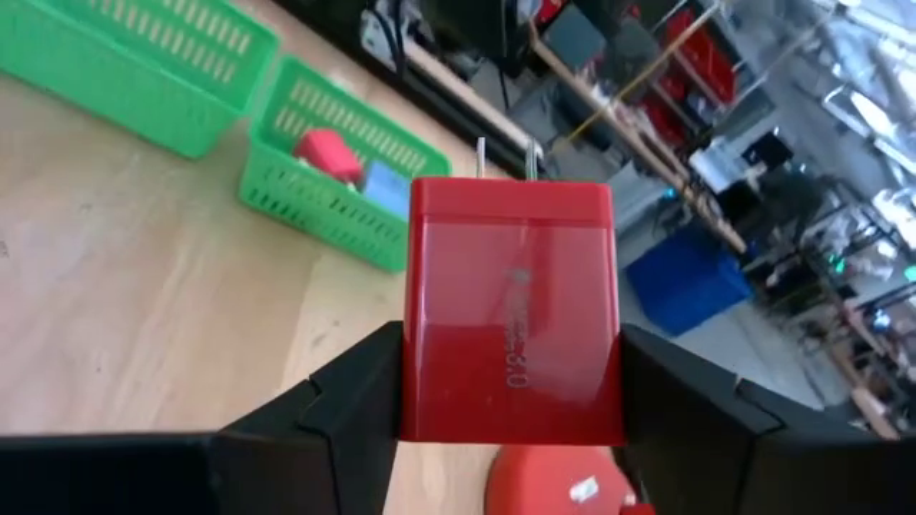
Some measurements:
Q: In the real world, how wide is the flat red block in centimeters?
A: The real-world width of the flat red block is close to 4.4 centimetres.
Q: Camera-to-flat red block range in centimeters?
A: The z-distance from the camera to the flat red block is 9.3 centimetres.
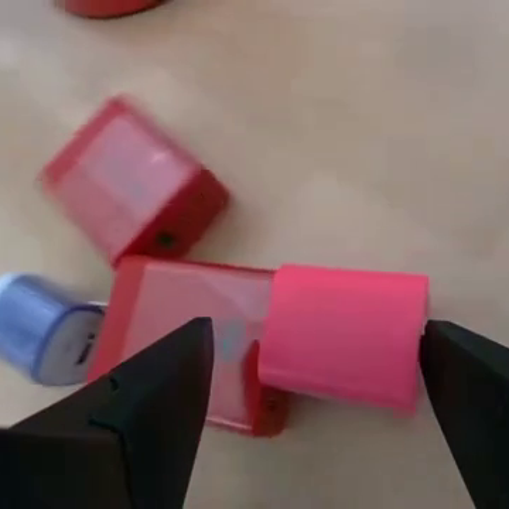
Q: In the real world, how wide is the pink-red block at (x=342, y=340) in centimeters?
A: The real-world width of the pink-red block at (x=342, y=340) is close to 3.6 centimetres.
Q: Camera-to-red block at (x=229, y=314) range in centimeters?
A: The z-distance from the camera to the red block at (x=229, y=314) is 12.2 centimetres.
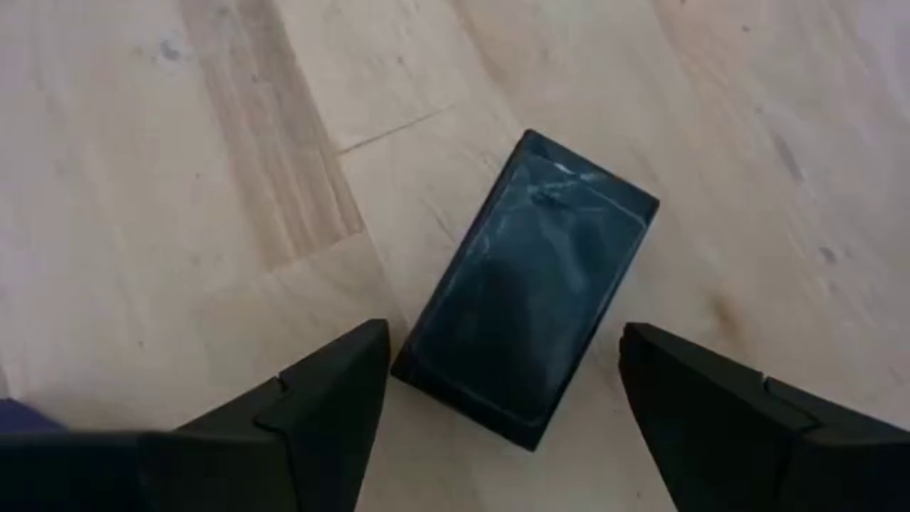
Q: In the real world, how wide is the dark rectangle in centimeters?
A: The real-world width of the dark rectangle is close to 3.3 centimetres.
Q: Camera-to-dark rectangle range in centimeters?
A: The z-distance from the camera to the dark rectangle is 9.5 centimetres.
